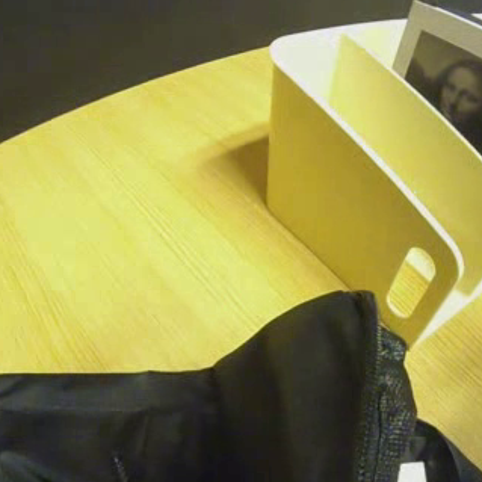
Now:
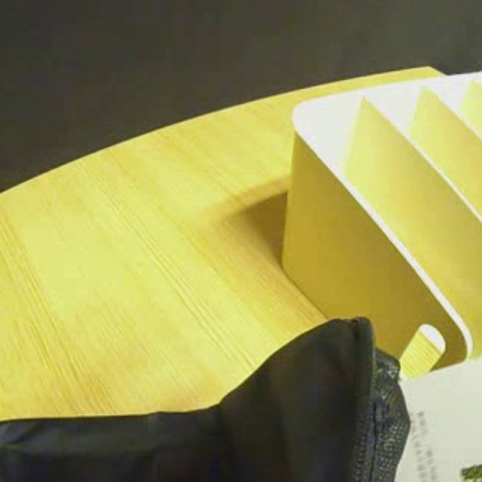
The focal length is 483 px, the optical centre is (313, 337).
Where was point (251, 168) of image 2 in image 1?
[233, 115]
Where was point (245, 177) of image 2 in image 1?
[227, 123]
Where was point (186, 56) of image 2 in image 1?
[166, 10]
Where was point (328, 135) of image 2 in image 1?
[308, 66]
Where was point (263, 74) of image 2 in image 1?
[245, 27]
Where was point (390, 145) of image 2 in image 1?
[374, 77]
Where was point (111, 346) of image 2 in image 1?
[93, 292]
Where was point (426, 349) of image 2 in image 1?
[414, 280]
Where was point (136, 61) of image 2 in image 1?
[116, 15]
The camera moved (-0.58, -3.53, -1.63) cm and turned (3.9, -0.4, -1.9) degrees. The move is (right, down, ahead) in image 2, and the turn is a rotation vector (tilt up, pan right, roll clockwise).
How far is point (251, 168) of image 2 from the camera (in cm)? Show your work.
In image 1: (233, 115)
Lens distortion: too large to triangulate
Estimated depth ≈ 57.4 cm
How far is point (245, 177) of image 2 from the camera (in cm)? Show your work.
In image 1: (227, 123)
Lens distortion: too large to triangulate
Estimated depth ≈ 56.4 cm
